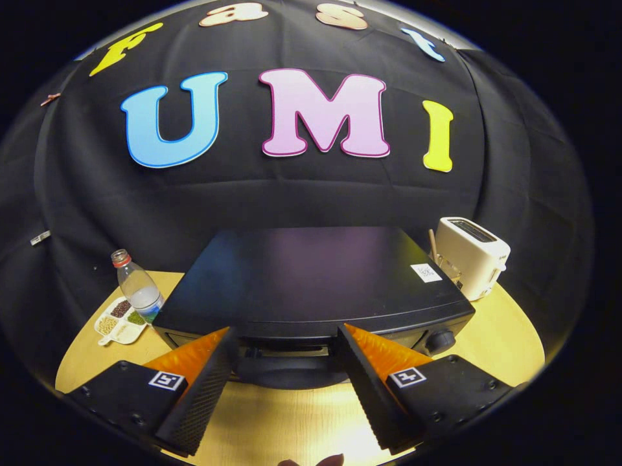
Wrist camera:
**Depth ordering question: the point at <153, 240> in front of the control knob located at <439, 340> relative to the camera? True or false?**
False.

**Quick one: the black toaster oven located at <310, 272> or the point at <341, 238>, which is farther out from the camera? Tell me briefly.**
the point at <341, 238>

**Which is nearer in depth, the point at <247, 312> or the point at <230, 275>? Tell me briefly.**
Looks like the point at <247, 312>.

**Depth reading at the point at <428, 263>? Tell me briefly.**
Roughly 26.0 centimetres.

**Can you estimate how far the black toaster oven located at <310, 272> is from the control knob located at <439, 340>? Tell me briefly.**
Somewhere around 18.6 centimetres.

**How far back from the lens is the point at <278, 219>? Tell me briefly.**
Roughly 60.2 centimetres from the viewpoint.

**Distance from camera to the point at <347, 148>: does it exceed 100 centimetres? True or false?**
False.

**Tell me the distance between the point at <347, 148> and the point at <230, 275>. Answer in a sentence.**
They're about 49.6 centimetres apart.

